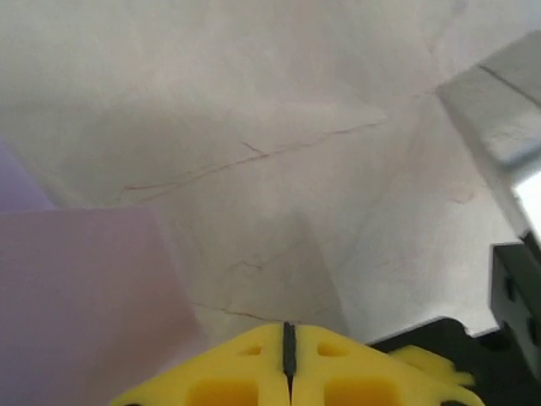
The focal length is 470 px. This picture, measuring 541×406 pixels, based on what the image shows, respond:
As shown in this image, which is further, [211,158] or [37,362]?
[211,158]

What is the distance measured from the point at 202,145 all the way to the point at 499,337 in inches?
3.37

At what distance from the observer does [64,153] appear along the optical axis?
0.290 ft

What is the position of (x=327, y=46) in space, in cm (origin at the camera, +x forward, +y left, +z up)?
(13.5, -1.7, 4.6)

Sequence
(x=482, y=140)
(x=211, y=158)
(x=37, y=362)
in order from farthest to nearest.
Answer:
(x=211, y=158) → (x=37, y=362) → (x=482, y=140)

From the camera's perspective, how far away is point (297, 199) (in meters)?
0.132

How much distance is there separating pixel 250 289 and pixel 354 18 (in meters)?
0.087

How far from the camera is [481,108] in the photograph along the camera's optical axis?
2.94 inches

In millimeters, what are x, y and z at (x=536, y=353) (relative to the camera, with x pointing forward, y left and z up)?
(107, -61, -34)

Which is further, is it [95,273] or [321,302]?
[321,302]

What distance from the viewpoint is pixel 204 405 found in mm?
75

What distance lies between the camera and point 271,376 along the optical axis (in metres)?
0.072

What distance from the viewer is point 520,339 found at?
0.116m

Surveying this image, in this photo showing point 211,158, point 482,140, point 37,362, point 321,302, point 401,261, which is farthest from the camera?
point 401,261

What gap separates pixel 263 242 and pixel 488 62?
68 mm

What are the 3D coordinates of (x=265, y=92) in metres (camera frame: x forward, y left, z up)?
(0.120, 0.001, 0.028)

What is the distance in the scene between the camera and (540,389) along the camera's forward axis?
0.096 metres

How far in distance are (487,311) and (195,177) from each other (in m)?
0.183

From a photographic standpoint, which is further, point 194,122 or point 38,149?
point 194,122

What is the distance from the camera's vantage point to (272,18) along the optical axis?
0.119 meters

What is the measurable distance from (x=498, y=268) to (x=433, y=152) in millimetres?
63

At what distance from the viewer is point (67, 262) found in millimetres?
91

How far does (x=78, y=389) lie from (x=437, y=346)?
81mm
